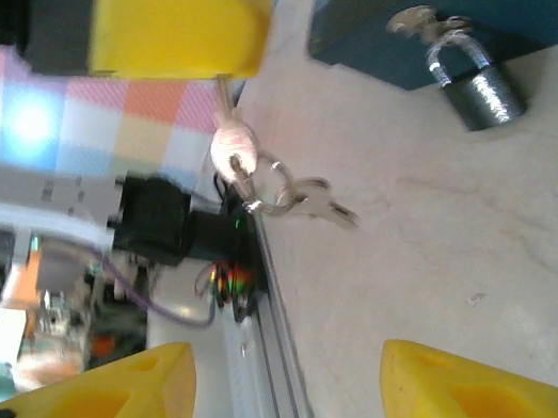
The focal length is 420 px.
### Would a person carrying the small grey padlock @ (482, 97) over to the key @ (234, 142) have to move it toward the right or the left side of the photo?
Left.

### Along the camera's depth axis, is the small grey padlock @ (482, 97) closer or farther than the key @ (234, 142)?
Farther.

